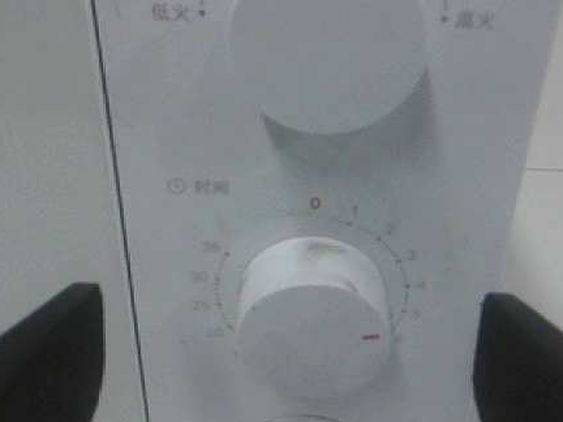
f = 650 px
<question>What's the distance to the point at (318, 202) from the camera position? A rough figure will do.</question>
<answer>~6 in</answer>
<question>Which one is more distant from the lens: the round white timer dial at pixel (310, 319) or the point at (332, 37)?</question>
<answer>The round white timer dial at pixel (310, 319)</answer>
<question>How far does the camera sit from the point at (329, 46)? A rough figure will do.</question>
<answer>~5 in</answer>
